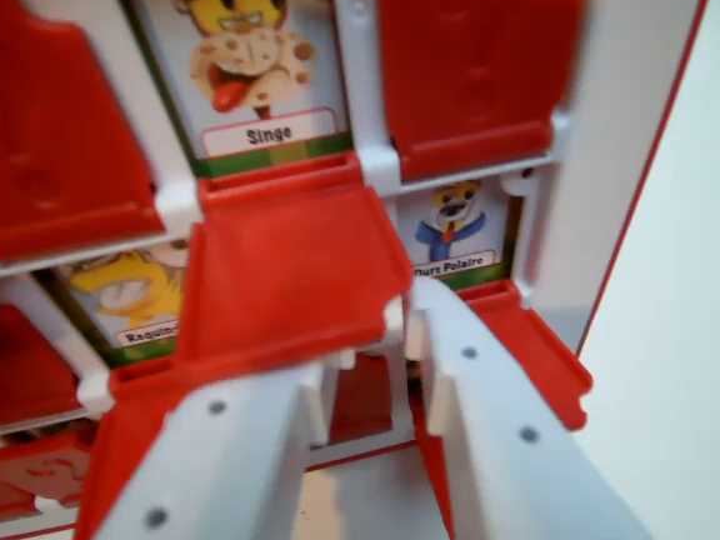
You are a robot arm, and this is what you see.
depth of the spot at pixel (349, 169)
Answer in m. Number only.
0.065
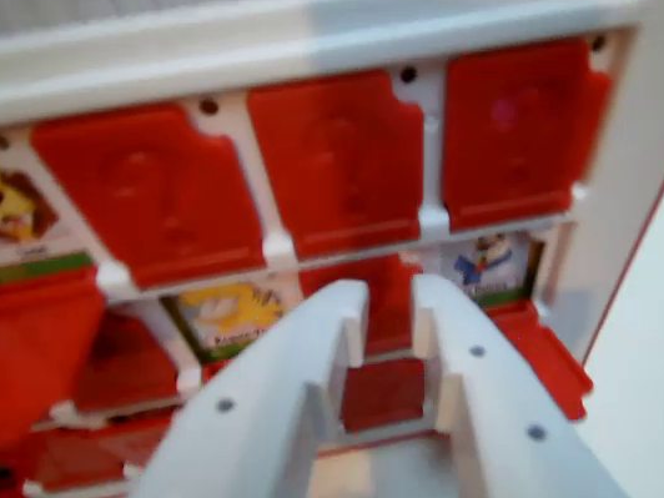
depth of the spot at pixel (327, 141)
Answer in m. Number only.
0.072
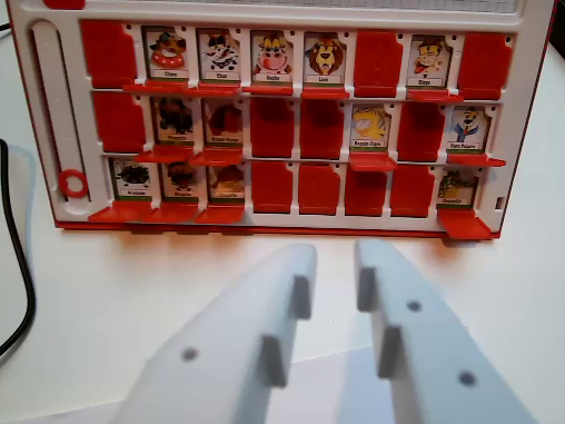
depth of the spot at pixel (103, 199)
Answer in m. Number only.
0.268
